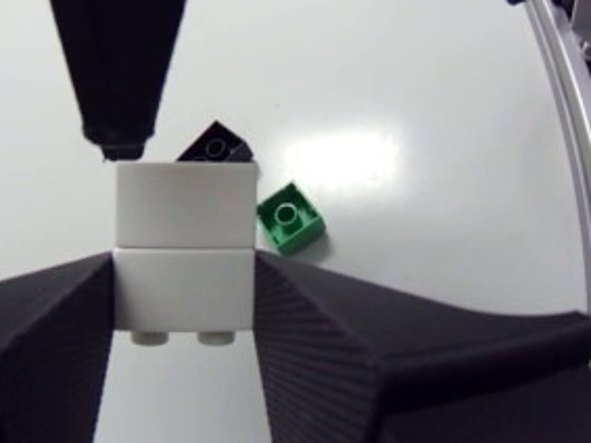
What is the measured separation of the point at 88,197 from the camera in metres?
0.341

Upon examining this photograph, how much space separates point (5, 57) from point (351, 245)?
45.8cm

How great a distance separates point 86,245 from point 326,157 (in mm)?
183

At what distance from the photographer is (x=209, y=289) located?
10.5 cm

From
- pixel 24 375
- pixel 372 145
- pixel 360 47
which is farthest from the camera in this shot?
pixel 360 47

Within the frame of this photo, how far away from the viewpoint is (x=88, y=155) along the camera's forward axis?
0.358 metres

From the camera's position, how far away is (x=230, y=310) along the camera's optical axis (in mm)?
106

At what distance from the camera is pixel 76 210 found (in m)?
0.340

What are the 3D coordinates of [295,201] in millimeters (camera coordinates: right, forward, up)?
(0, 292, 12)

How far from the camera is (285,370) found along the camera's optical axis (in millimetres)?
85

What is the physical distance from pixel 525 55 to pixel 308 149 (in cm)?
17.5

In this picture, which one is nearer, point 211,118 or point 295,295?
point 295,295

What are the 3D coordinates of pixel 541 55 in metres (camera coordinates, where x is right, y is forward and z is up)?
(0.185, 0.296, 0.106)

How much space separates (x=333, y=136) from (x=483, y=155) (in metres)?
0.101

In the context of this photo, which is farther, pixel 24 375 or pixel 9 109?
pixel 9 109

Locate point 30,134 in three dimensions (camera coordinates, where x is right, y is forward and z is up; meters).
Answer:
(-0.247, 0.389, 0.076)

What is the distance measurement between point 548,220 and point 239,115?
8.88 inches

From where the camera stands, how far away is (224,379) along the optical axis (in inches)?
10.45

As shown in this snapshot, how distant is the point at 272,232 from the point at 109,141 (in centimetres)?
21.0

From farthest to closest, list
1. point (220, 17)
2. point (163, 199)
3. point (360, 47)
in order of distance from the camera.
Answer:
point (220, 17)
point (360, 47)
point (163, 199)

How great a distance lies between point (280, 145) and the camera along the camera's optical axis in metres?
0.321

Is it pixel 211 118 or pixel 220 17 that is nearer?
pixel 211 118

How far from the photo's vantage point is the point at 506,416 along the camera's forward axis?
44 mm
